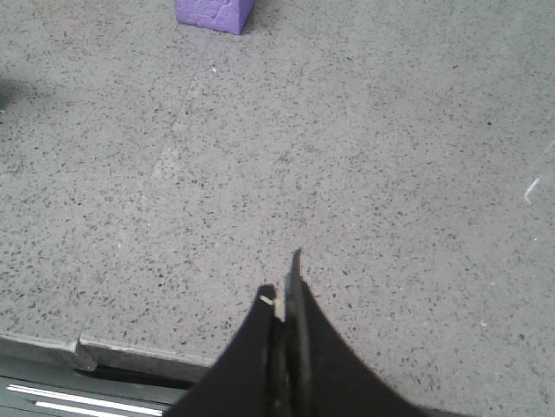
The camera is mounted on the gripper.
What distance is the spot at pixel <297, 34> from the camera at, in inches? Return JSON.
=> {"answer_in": 15.6}
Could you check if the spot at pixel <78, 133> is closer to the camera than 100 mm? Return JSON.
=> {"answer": false}
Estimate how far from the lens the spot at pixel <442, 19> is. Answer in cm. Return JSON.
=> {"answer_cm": 43.0}
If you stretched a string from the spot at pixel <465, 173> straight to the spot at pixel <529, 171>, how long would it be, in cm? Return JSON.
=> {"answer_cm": 4.8}
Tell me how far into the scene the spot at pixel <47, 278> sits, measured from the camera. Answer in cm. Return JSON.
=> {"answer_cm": 24.2}
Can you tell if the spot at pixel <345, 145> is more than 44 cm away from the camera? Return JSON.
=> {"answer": false}
